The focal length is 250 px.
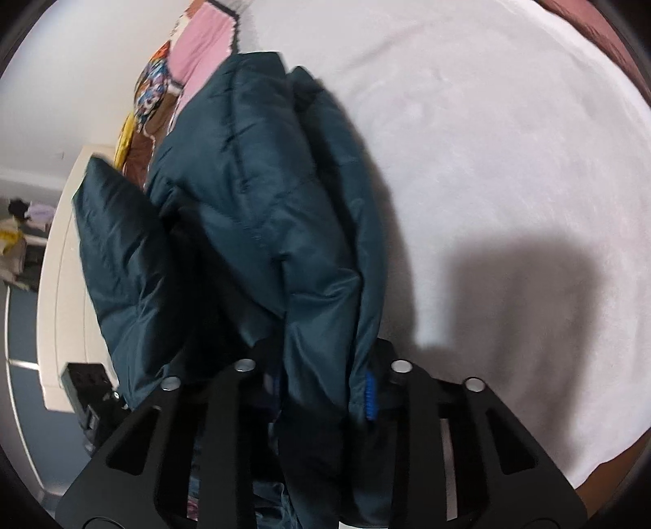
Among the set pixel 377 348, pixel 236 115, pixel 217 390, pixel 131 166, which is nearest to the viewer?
pixel 217 390

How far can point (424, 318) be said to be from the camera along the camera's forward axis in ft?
0.392

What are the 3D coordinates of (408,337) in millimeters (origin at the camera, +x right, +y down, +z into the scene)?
(45, 41, 122)

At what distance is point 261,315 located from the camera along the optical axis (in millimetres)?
136

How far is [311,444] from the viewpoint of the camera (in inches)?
3.52

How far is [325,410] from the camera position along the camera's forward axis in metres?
0.095

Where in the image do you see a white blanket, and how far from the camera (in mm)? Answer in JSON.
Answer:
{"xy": [509, 155], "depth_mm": 95}

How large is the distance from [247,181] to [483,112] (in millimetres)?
143

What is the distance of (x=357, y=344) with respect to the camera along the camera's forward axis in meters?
0.103

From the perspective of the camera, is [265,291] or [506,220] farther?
[265,291]

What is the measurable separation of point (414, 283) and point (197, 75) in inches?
34.55

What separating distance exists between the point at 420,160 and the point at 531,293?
9.6cm

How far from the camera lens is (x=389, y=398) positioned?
69 millimetres

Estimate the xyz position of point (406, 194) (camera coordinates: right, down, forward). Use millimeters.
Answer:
(49, -39, 138)

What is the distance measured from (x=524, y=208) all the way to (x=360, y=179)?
90 mm

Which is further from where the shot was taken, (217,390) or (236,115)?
(236,115)

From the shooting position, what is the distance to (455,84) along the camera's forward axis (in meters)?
0.116

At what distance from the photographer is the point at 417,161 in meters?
0.134
